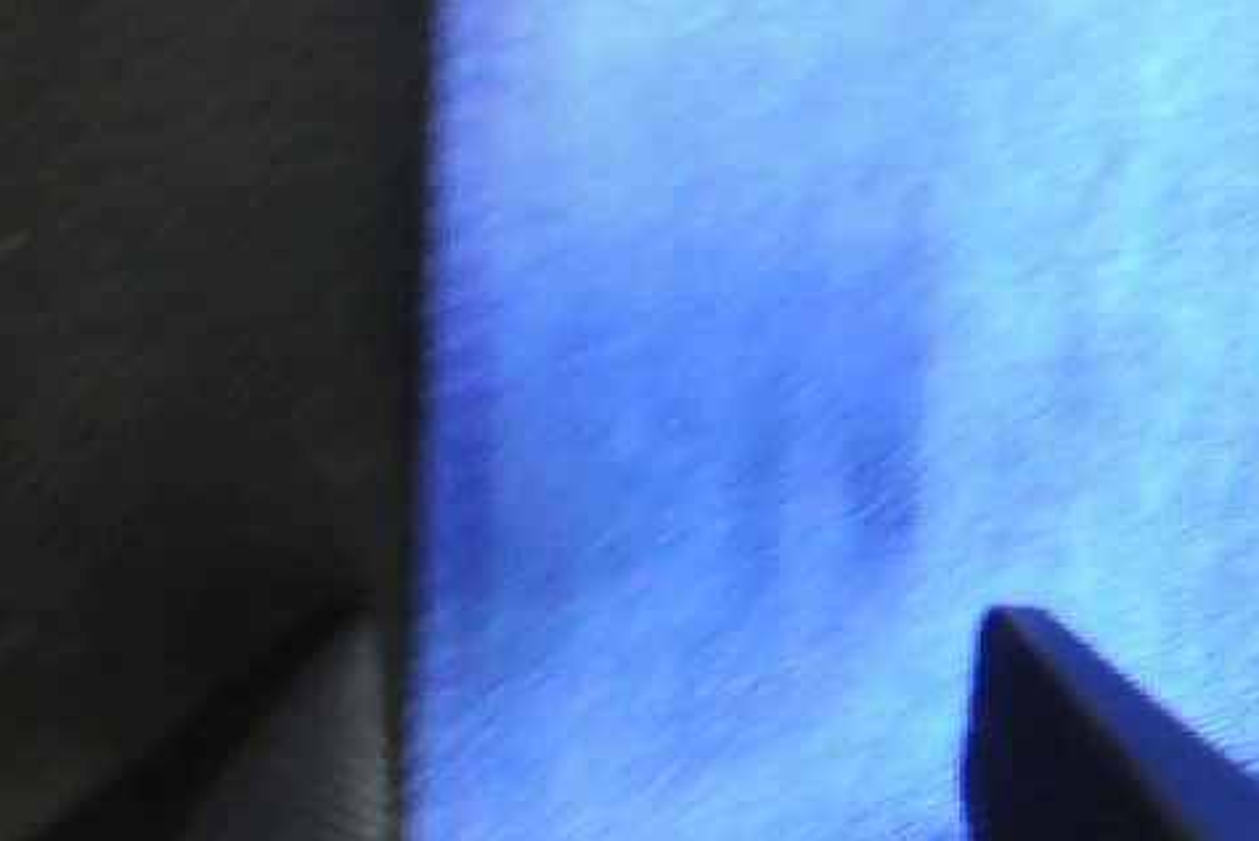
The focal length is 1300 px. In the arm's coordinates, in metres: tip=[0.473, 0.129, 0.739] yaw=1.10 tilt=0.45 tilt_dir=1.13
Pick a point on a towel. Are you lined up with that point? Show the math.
Towel: pixel (982, 200)
Spot straight below the gripper: (621, 649)
Error right in the picture ≈ 0.040 m
Error up in the picture ≈ 0.042 m
Picture right, in the arm's axes = (cos(yaw), sin(yaw)) = (cos(1.10), sin(1.10)) = (0.454, 0.891)
Picture up, in the arm's axes = (-sin(yaw), cos(yaw)) = (-0.891, 0.454)
Move = error right · picture right + error up · picture up = 0.040 · (0.454, 0.891) + 0.042 · (-0.891, 0.454) = (-0.019, 0.055) m
New position = tip + move = (0.473, 0.129) + (-0.019, 0.055) = (0.454, 0.184) m
Distance to move = √((-0.019)² + 0.055²) = 0.058 m
Lined up (within 0.02 m)? 0.058 ≥ 0.02, so no
